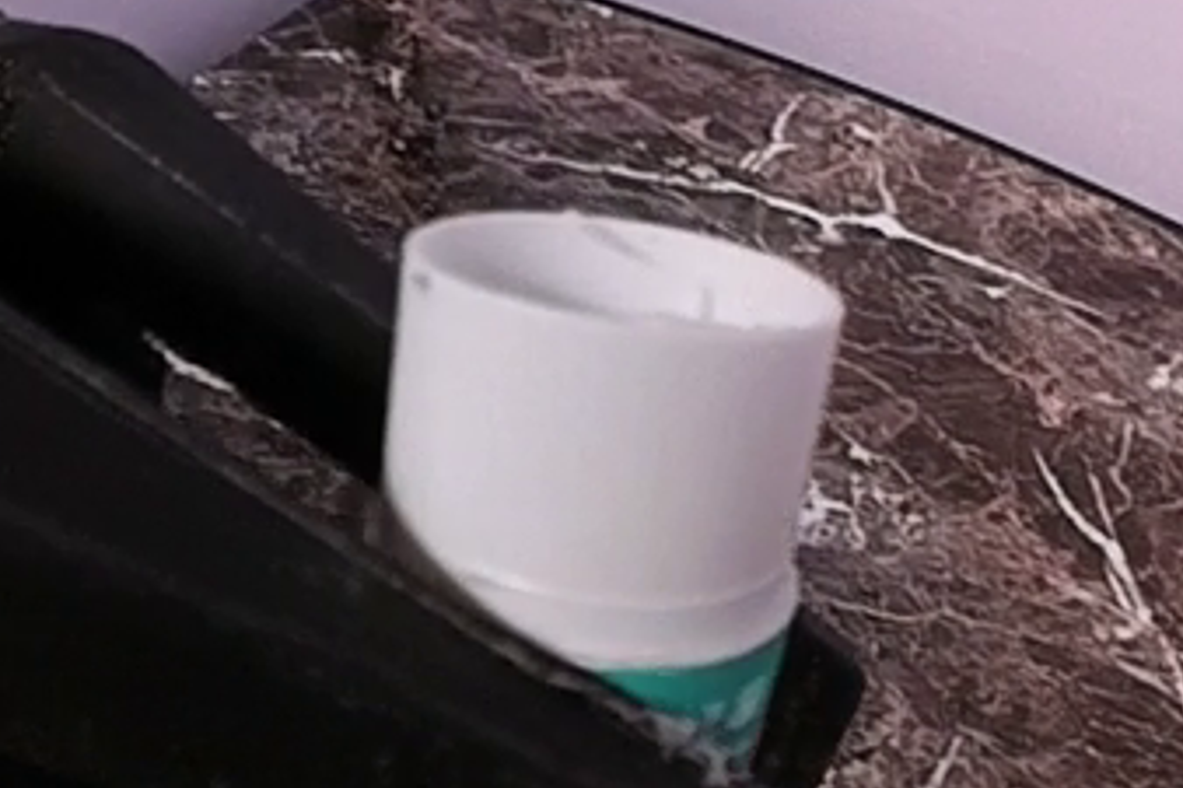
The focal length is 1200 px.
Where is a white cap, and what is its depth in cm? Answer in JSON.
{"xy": [610, 383], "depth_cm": 5.7}
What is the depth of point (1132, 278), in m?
0.458
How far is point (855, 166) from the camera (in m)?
0.511
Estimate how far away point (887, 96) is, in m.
0.562
